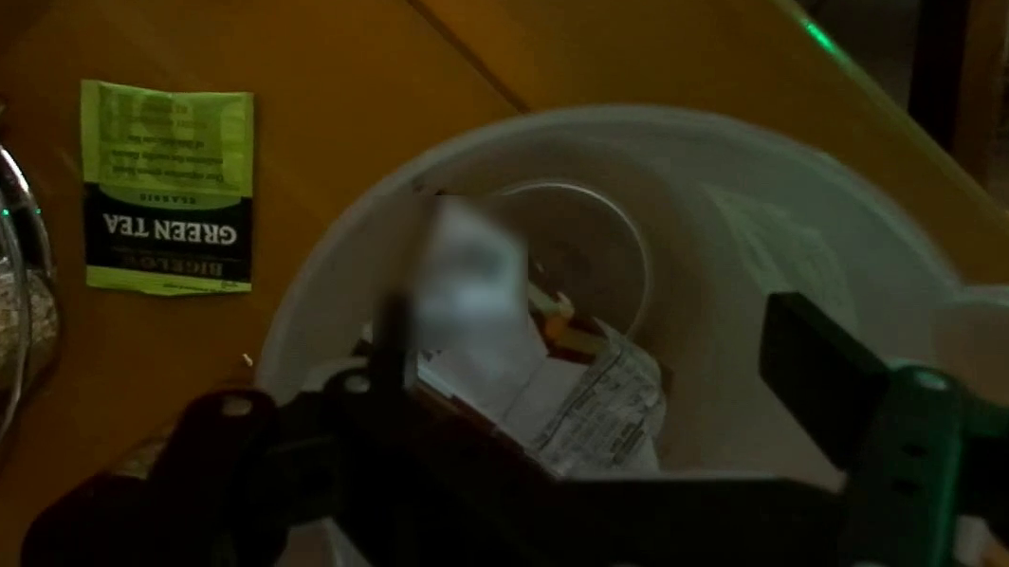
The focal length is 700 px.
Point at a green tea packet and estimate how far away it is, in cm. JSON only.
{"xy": [169, 141], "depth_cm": 25.3}
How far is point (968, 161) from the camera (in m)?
0.329
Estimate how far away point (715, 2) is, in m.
0.227
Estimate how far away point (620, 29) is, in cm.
23.2
